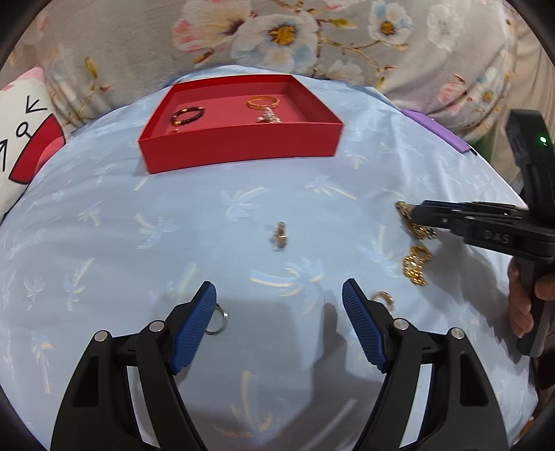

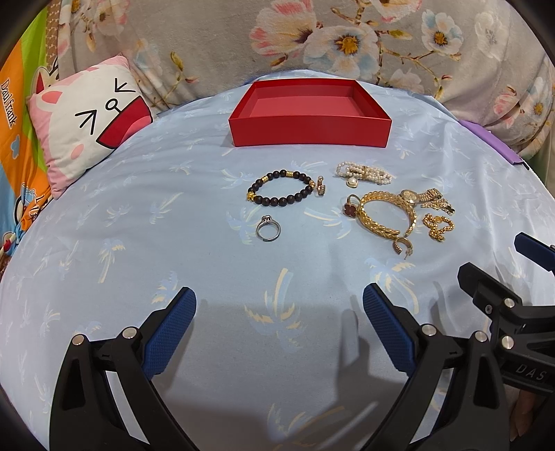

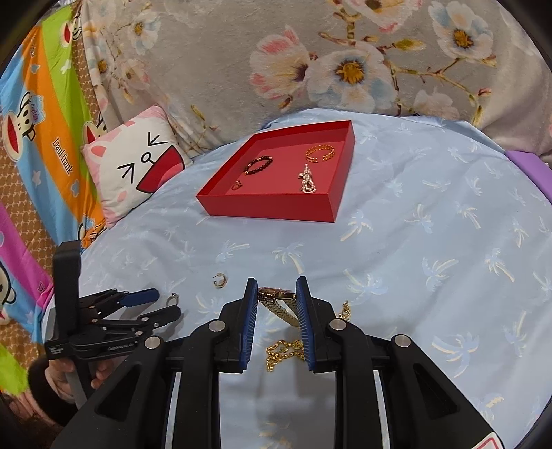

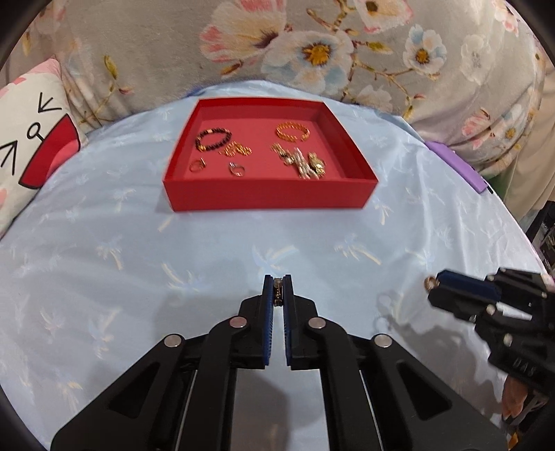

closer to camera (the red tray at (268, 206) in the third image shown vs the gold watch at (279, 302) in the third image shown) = gold watch
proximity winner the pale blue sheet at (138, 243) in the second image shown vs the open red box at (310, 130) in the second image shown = pale blue sheet
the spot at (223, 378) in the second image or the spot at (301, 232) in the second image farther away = spot at (301, 232) in the second image
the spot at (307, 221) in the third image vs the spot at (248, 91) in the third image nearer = spot at (307, 221) in the third image
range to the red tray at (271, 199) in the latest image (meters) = 0.232
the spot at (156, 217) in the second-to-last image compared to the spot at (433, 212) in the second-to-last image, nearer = spot at (433, 212) in the second-to-last image
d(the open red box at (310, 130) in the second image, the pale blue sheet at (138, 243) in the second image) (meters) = 0.260
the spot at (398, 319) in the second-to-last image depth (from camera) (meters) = 0.156
